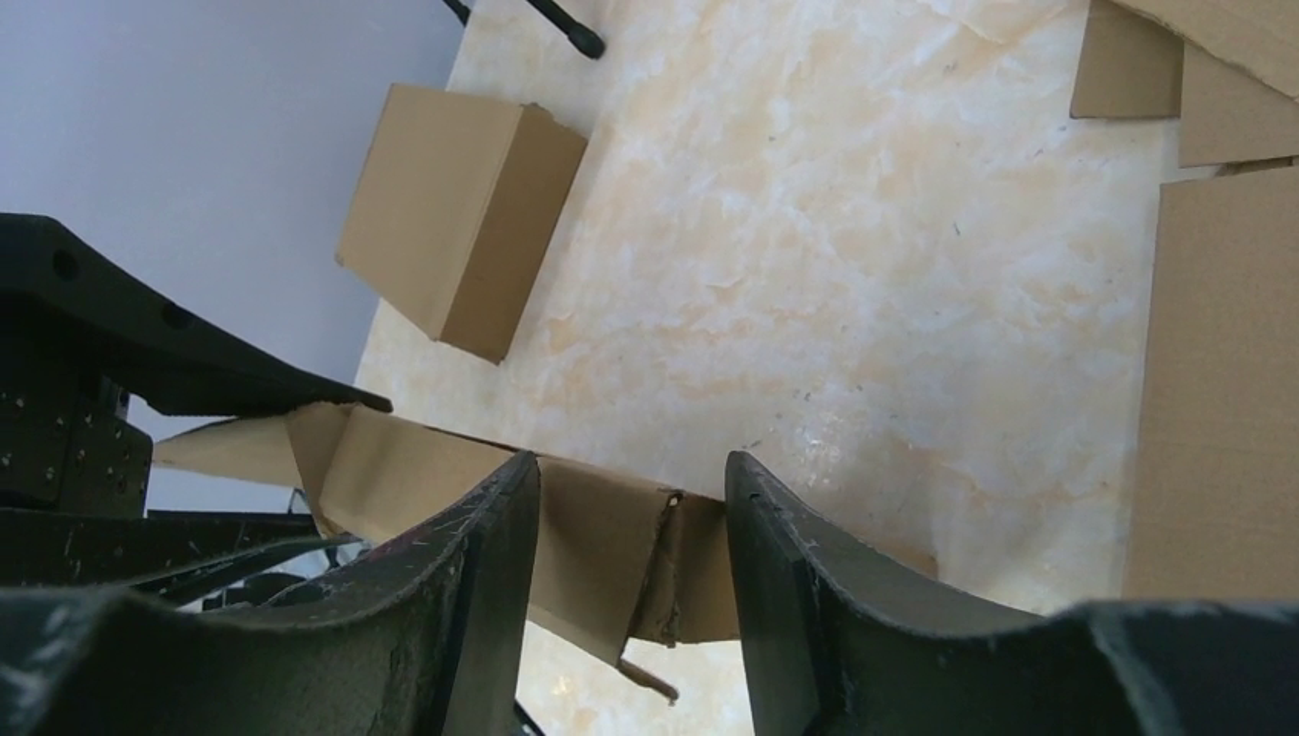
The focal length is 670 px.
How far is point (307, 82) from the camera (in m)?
0.651
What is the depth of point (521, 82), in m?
0.593
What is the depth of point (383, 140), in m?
0.626
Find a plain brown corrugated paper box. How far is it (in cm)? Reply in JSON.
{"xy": [633, 560], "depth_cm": 13.4}
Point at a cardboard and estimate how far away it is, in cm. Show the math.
Location: (471, 161)
Opposite edges: (411, 321), (494, 100)
Size in pixels = sqrt((494 - 411)^2 + (321 - 100)^2) = 236 px
Physical size: about 17.9 cm
Distance = focal length * physical size / size in pixels = 670 * 17.9 / 236 = 50.8 cm
